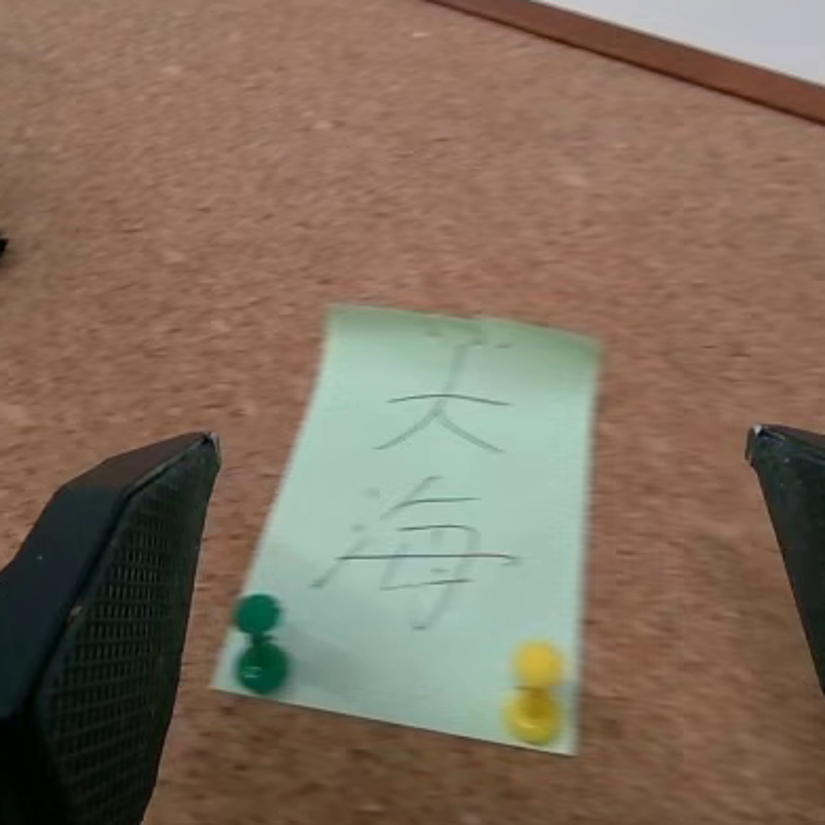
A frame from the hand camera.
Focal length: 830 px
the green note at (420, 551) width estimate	5 cm.
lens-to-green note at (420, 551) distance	13 cm.
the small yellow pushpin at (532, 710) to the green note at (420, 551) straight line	3 cm.
